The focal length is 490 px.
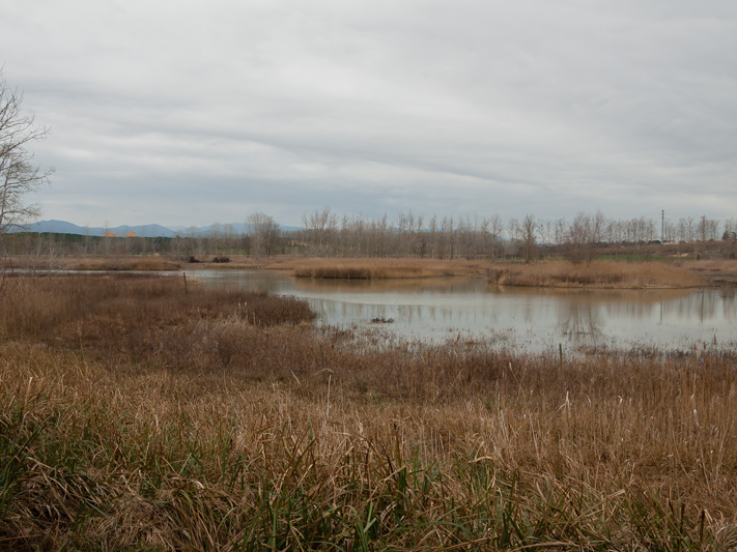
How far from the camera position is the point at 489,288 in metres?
29.2

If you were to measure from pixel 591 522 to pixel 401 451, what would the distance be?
4.31ft

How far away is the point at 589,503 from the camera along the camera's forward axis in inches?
101

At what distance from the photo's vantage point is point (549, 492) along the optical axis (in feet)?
8.78

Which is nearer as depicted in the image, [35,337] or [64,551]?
[64,551]

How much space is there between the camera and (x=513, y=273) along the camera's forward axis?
3392cm

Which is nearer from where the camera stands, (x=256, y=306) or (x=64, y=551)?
(x=64, y=551)

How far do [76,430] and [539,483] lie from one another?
2.99m

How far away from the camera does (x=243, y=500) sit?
2351 millimetres

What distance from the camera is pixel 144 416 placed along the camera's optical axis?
376cm

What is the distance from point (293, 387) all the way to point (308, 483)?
443 centimetres

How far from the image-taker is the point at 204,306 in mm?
15776

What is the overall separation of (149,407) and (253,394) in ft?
6.49

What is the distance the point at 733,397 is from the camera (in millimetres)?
5735

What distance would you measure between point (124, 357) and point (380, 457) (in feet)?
22.8

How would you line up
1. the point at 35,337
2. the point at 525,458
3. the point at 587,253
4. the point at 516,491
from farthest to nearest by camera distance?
the point at 587,253, the point at 35,337, the point at 525,458, the point at 516,491

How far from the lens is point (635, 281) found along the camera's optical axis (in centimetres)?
2855

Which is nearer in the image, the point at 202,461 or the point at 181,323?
the point at 202,461

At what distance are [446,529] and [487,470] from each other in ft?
1.82

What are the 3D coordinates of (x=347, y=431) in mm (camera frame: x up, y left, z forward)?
(-1017, 135, 3211)

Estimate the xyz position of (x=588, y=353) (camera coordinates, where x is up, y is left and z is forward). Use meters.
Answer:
(-1.67, -4.71, 10.54)

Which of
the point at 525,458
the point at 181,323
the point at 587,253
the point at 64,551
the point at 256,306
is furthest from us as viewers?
the point at 587,253

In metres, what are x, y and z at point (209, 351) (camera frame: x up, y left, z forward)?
(-1.40, 2.93, 9.07)
